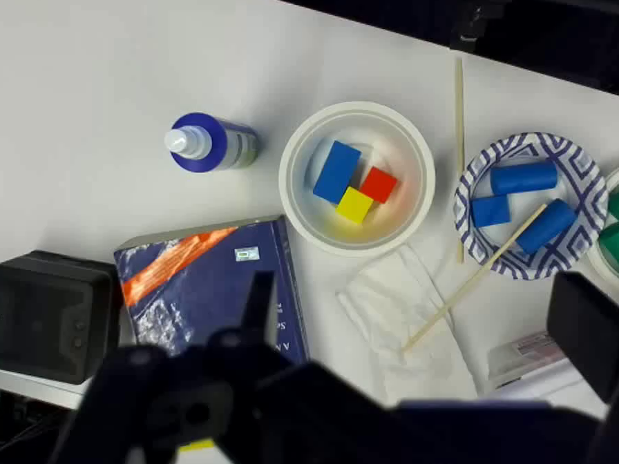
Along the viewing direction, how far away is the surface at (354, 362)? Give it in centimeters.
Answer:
58.7 cm
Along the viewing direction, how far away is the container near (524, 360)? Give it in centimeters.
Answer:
48.9 cm
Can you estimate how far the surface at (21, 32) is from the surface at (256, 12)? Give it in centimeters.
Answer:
27.0 cm
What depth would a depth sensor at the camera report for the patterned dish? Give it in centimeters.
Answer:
50.3 cm
